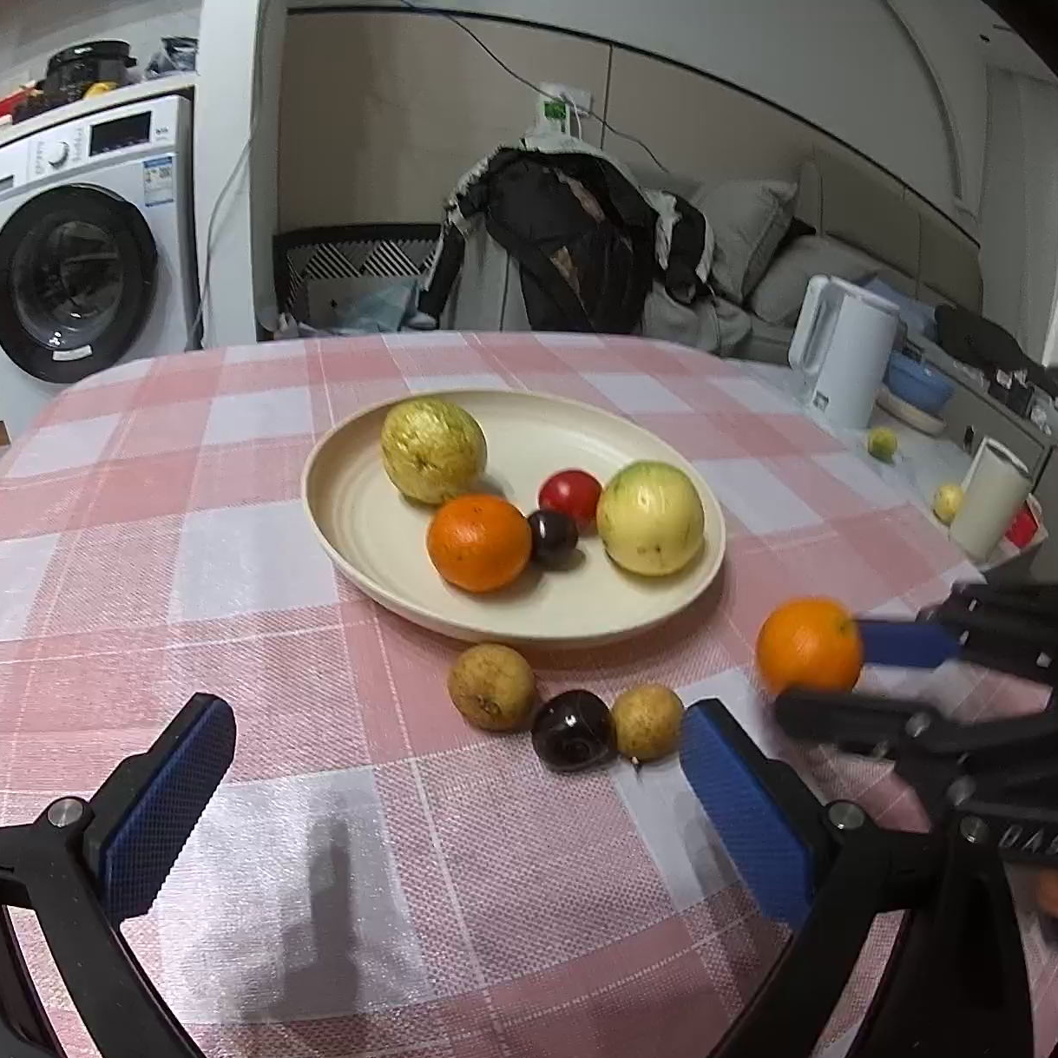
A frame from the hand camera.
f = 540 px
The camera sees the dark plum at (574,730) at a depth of 14.8 cm.
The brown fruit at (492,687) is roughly 2.7 cm across.
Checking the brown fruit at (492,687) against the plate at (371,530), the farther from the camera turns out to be the plate.
